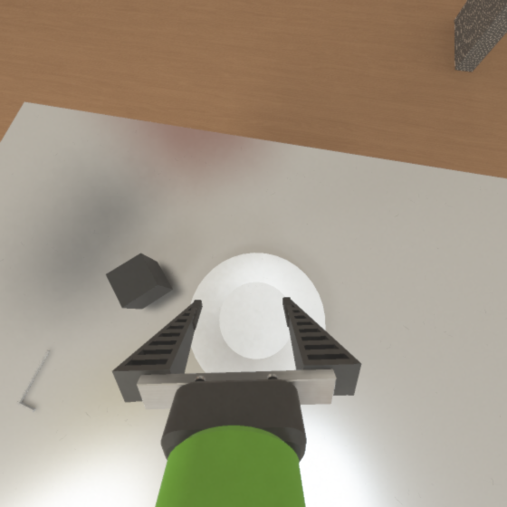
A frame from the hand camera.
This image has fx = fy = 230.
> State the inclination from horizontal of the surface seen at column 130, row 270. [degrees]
around 0°
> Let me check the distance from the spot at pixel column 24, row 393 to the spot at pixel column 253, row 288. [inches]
around 10.8 inches
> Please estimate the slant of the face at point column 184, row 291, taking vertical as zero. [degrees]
around 90°
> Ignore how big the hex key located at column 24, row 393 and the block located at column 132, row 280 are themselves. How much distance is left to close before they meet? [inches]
around 4.3 inches
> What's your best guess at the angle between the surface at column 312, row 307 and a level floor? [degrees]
around 13°
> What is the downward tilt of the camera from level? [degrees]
around 75°
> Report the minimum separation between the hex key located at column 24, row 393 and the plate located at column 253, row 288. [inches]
around 6.5 inches
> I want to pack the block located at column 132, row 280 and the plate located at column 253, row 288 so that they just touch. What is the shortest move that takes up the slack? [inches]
around 1.2 inches
